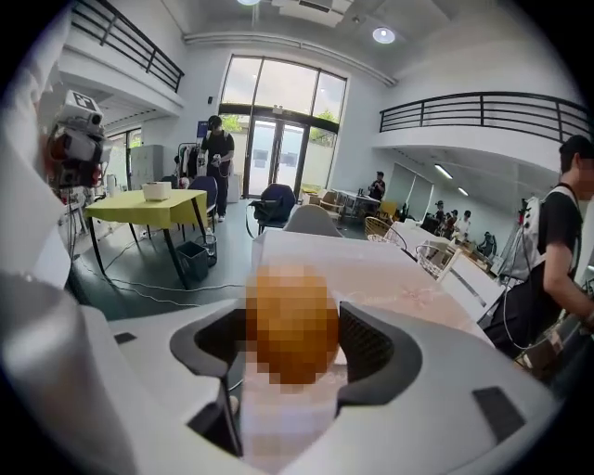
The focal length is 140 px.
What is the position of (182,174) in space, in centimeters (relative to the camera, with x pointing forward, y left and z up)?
(279.8, 289.1, 153.6)

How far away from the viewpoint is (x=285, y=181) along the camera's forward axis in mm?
4188

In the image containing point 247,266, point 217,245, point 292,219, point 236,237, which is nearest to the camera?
point 292,219

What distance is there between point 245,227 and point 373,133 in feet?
15.769

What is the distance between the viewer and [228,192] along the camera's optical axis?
11.416 feet

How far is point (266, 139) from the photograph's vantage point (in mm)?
3521

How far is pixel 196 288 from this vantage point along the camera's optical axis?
1062mm

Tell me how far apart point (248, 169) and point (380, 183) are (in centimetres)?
393.4

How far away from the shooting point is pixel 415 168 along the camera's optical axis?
4378 mm

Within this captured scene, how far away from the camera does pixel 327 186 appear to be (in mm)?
4411

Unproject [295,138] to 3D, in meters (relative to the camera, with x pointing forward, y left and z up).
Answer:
(3.665, 0.031, 2.870)

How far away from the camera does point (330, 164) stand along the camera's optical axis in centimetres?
418.0

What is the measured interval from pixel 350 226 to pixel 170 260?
11.729 ft

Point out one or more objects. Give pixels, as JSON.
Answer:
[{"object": "food", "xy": [294, 321]}]

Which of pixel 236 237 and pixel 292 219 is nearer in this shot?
pixel 292 219

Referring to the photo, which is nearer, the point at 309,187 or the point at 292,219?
the point at 292,219

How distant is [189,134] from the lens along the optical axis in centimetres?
272.5

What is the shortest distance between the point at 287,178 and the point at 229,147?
2.374m
